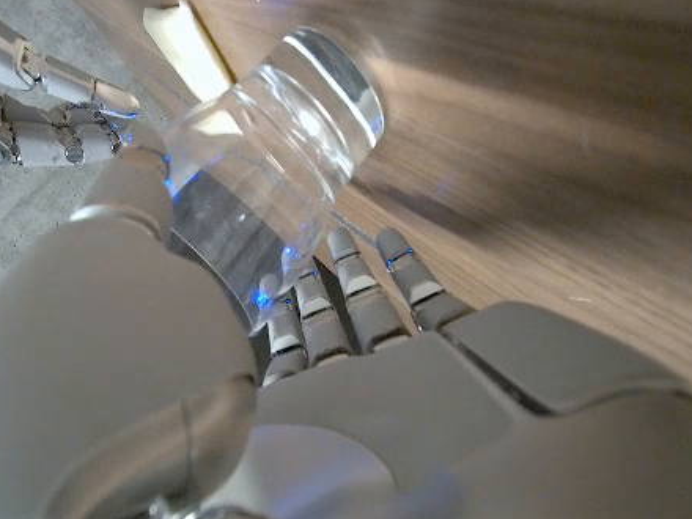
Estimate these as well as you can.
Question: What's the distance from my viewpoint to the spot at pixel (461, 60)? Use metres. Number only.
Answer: 0.119

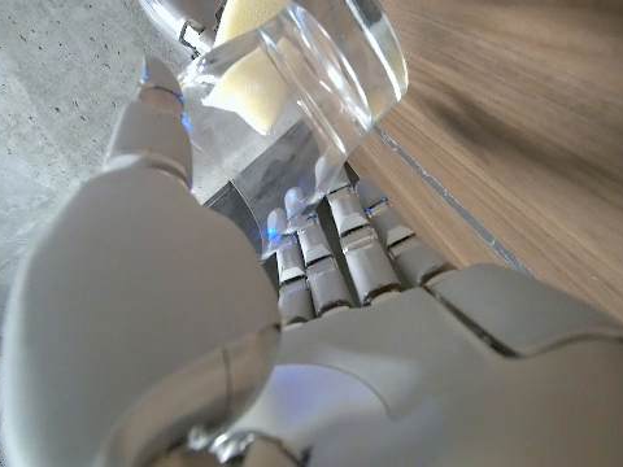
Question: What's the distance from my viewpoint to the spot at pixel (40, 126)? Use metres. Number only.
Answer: 0.728

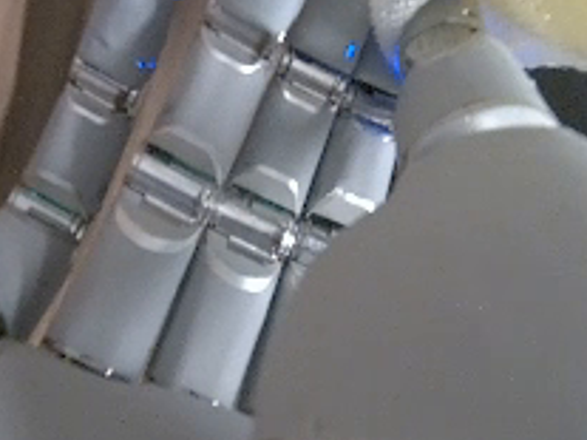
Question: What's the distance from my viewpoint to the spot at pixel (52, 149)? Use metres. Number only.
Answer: 0.108

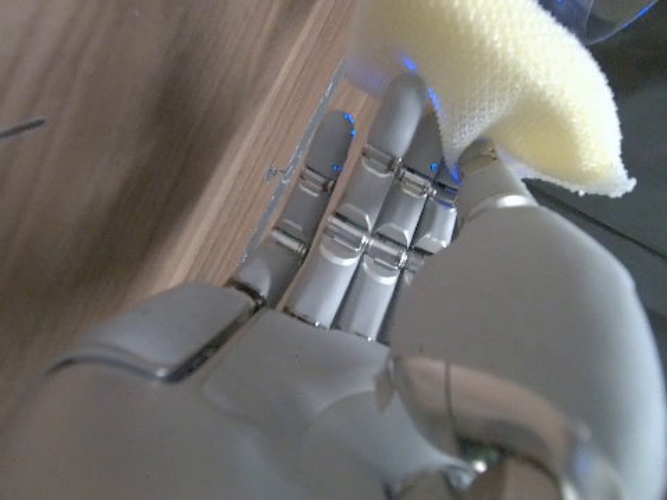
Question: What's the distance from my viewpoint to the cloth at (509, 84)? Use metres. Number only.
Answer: 0.086

